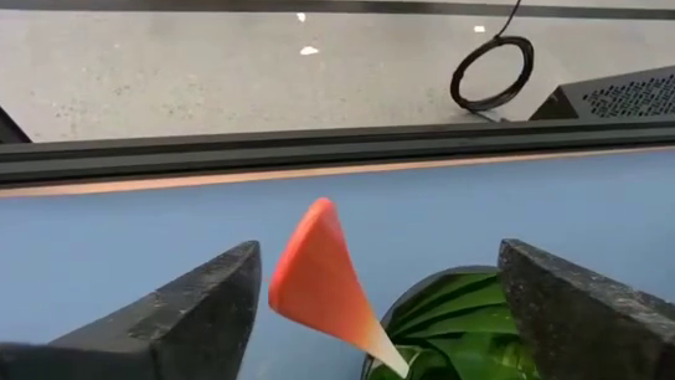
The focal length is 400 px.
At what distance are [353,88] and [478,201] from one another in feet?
4.001

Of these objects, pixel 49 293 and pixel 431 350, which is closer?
pixel 431 350

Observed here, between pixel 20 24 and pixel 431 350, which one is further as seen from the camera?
pixel 20 24

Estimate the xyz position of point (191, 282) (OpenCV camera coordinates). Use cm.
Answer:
(-2.8, 1.8, 7.9)

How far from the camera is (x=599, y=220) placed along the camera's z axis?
0.296 metres

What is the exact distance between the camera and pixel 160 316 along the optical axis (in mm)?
66

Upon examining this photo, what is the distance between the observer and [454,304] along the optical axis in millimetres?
152

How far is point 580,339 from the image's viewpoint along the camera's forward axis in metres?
0.075

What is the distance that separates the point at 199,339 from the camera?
0.237ft

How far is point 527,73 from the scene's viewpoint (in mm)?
1452

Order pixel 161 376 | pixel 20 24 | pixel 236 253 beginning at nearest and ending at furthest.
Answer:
pixel 161 376 < pixel 236 253 < pixel 20 24

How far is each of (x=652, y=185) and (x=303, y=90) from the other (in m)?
1.207

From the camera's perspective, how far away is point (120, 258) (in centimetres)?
24.2

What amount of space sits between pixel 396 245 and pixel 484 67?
1538 millimetres

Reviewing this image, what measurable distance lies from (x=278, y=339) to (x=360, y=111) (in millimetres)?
1238

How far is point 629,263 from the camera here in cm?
28.2

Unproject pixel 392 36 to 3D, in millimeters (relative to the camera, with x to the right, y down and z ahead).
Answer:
(222, -615, 1603)

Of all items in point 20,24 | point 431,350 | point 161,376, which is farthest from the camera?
point 20,24

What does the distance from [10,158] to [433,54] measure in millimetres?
1563

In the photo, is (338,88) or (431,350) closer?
(431,350)

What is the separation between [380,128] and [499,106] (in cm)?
140.7

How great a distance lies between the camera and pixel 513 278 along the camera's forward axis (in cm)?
10.1

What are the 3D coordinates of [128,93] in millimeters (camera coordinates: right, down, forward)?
(-658, -304, 1282)
